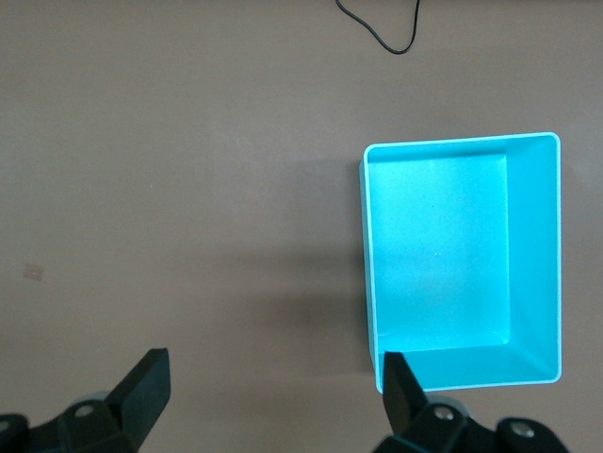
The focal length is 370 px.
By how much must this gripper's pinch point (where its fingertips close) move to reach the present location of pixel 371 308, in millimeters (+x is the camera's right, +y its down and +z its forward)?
(103, 48, 330)

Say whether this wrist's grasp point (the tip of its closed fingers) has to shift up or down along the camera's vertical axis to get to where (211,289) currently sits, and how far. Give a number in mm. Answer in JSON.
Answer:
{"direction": "down", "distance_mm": 34}

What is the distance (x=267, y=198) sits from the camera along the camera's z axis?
54.6cm

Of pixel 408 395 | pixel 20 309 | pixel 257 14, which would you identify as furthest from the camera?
pixel 20 309

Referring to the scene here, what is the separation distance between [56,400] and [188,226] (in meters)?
0.352

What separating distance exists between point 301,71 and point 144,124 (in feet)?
0.798

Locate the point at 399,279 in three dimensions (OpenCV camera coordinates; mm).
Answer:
(146, 79, 554)

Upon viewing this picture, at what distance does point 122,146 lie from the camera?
0.538 metres

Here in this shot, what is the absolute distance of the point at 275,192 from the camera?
1.789 ft

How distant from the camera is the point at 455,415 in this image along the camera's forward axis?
103 mm

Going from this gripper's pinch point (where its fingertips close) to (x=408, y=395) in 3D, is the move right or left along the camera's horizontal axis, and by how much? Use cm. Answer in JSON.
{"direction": "right", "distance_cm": 4.4}

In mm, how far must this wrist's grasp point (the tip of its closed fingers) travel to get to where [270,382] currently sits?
447

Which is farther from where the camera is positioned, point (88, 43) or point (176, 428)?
point (176, 428)

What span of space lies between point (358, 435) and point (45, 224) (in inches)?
23.07

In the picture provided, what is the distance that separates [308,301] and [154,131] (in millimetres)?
342

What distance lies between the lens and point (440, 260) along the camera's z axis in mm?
552

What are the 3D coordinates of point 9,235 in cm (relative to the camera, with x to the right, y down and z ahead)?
(-44.7, 1.1, 54.9)

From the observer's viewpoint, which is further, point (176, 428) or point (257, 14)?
point (176, 428)

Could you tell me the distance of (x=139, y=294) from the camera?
557mm

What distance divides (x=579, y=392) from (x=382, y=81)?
57.4 centimetres

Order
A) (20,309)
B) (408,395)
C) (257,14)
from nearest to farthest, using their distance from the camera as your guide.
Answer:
(408,395), (257,14), (20,309)

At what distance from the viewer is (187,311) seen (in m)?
0.560

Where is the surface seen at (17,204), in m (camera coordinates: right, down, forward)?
(-0.432, -0.036, 0.545)

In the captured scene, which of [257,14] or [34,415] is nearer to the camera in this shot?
[257,14]

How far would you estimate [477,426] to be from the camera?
4.23 inches

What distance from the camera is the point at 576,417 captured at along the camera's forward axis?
57.6cm

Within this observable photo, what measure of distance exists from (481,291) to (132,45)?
0.637 meters
